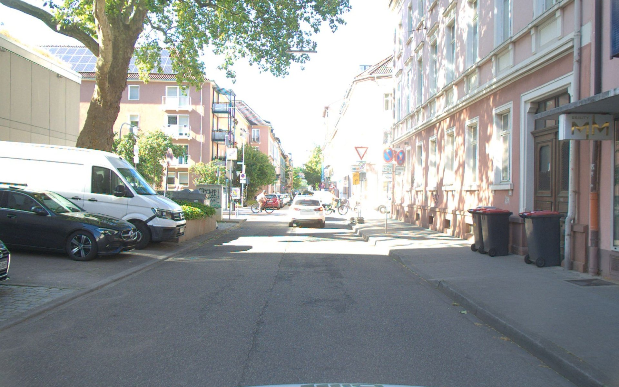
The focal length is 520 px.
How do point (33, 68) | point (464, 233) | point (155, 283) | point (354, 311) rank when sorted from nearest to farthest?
point (354, 311) < point (155, 283) < point (464, 233) < point (33, 68)

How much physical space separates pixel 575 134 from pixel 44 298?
8.71 m

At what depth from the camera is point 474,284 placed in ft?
28.1

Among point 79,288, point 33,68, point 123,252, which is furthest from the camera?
point 33,68

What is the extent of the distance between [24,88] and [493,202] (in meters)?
20.0

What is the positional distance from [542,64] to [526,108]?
47.3 inches

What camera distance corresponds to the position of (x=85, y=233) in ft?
37.4

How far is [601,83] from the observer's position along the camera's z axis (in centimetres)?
909

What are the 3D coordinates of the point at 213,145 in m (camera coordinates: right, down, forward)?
(-10.61, -4.48, 54.49)

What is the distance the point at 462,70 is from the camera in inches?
687

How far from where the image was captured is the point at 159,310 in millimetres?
7088

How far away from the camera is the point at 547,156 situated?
39.9ft

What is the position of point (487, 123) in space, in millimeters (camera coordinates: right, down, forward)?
(4964, -1835, 14900)

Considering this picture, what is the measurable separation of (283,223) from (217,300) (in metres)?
21.4

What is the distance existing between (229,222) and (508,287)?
21480mm

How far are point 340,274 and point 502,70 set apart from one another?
7.27 meters

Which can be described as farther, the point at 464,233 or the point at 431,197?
the point at 431,197

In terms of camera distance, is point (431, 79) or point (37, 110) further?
point (37, 110)

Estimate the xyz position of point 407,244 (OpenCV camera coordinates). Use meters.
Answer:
(2.78, 1.54, 15.54)

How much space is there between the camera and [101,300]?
25.6 ft

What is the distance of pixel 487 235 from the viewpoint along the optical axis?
1260 centimetres

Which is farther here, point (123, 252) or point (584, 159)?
point (123, 252)

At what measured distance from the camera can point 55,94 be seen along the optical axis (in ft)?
83.7
